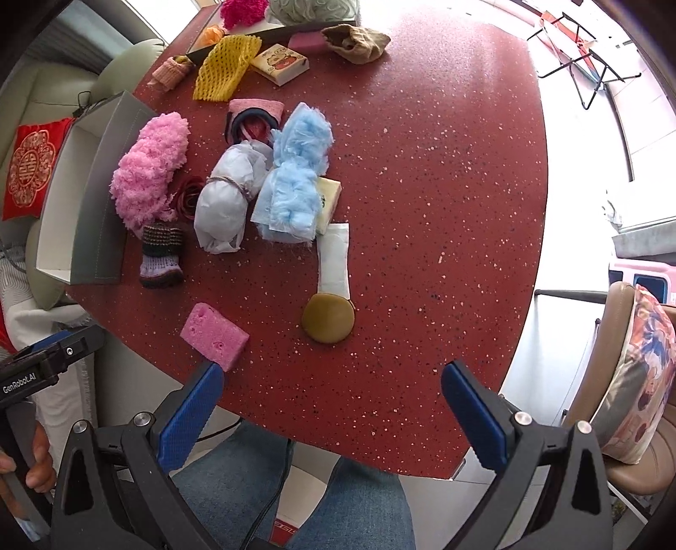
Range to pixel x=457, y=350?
roughly 24.4 centimeters
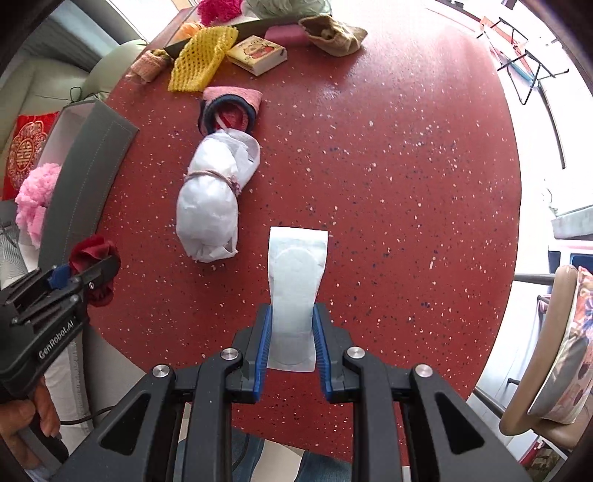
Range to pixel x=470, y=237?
roughly 18.2 centimeters
